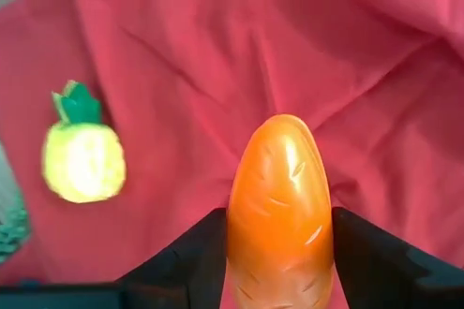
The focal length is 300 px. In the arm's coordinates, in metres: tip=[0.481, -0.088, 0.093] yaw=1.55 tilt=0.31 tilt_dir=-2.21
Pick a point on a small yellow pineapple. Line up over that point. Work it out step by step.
Small yellow pineapple: pixel (82, 160)
Spot straight below the gripper: (283, 220)
Error right in the picture: about -0.130 m
Error up in the picture: about 0.010 m
Picture right, in the arm's axes = (cos(yaw), sin(yaw)) = (cos(1.55), sin(1.55)) = (0.021, 1.000)
Picture up, in the arm's axes = (-sin(yaw), cos(yaw)) = (-1.000, 0.021)
Move = error right * picture right + error up * picture up = -0.130 * (0.021, 1.000) + 0.010 * (-1.000, 0.021) = (-0.013, -0.130) m
Target = tip + move = (0.481, -0.088) + (-0.013, -0.130) = (0.468, -0.218) m
Distance to move = sqrt((-0.013)^2 + (-0.130)^2) = 0.131 m
Lined up before moving (within 0.02 m)? 0.131 >= 0.02, so no
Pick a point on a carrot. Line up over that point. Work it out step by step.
Carrot: pixel (278, 220)
Spot straight below the gripper: (283, 220)
Error right in the picture: about 0.002 m
Error up in the picture: about 0.008 m
Picture right, in the arm's axes = (cos(yaw), sin(yaw)) = (cos(1.55), sin(1.55)) = (0.021, 1.000)
Picture up, in the arm's axes = (-sin(yaw), cos(yaw)) = (-1.000, 0.021)
Move = error right * picture right + error up * picture up = 0.002 * (0.021, 1.000) + 0.008 * (-1.000, 0.021) = (-0.008, 0.002) m
Target = tip + move = (0.481, -0.088) + (-0.008, 0.002) = (0.473, -0.086) m
Distance to move = sqrt((-0.008)^2 + 0.002^2) = 0.008 m
Lined up before moving (within 0.02 m)? 0.008 < 0.02, so yes
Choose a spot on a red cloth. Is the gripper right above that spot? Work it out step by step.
Red cloth: pixel (437, 102)
Spot straight below the gripper: (283, 220)
Error right in the picture: about 0.071 m
Error up in the picture: about 0.044 m
Picture right, in the arm's axes = (cos(yaw), sin(yaw)) = (cos(1.55), sin(1.55)) = (0.021, 1.000)
Picture up, in the arm's axes = (-sin(yaw), cos(yaw)) = (-1.000, 0.021)
Move = error right * picture right + error up * picture up = 0.071 * (0.021, 1.000) + 0.044 * (-1.000, 0.021) = (-0.043, 0.072) m
Target = tip + move = (0.481, -0.088) + (-0.043, 0.072) = (0.438, -0.016) m
Distance to move = sqrt((-0.043)^2 + 0.072^2) = 0.084 m
Lined up (within 0.02 m)? 0.084 >= 0.02, so no
